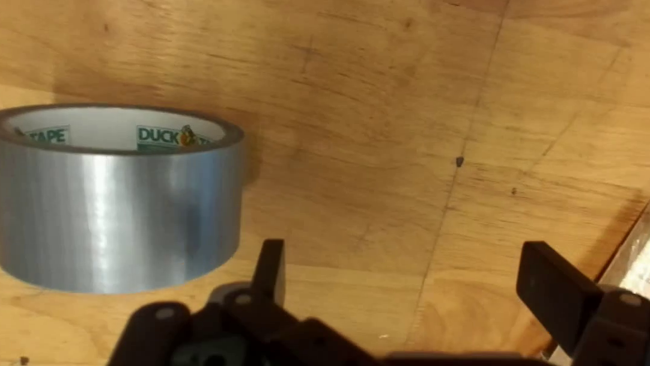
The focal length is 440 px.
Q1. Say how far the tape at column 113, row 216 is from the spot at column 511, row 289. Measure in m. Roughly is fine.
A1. 0.25 metres

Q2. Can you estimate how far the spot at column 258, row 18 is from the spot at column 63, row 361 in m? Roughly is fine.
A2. 0.22 metres

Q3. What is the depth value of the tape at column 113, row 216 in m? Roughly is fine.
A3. 0.13 metres

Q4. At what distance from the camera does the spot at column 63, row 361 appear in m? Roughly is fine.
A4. 0.25 metres

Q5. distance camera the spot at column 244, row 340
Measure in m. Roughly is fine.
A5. 0.10 metres

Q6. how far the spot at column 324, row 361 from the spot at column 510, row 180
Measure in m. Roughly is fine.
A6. 0.21 metres

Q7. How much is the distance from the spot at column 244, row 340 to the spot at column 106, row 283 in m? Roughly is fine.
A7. 0.06 metres

